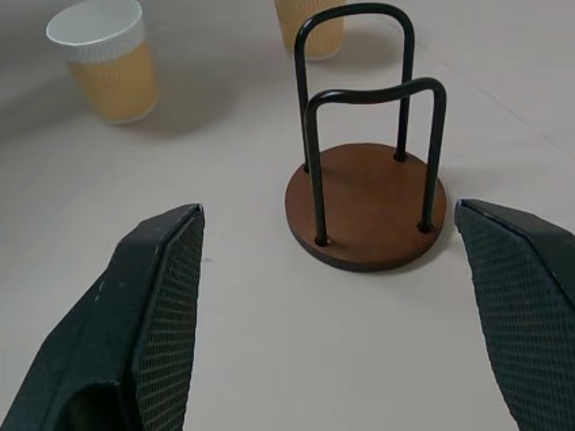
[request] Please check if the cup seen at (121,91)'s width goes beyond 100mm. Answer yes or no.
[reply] No
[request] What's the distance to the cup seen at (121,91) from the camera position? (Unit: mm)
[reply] 400mm
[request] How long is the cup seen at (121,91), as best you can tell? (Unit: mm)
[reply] 99mm
